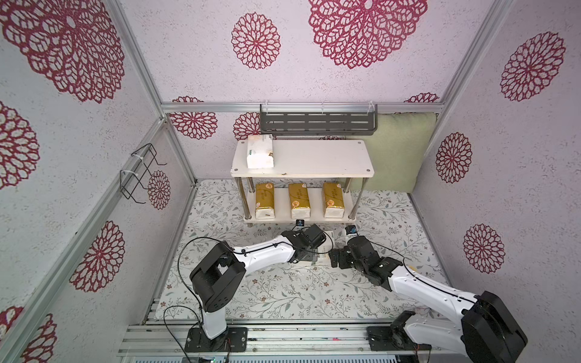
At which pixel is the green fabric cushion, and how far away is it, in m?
(396, 149), 0.991 m
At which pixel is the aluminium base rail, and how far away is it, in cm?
(303, 341), 76.5 cm
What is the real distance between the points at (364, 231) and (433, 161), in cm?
47.0
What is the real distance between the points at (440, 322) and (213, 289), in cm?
56.3
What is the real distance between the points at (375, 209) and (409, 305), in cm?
45.1
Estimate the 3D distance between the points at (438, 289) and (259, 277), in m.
0.61
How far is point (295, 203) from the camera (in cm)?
95.9
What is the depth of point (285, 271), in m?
0.91
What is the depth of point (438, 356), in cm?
72.3
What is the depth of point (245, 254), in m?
0.51
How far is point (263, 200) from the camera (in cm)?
97.4
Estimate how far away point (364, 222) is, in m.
1.07
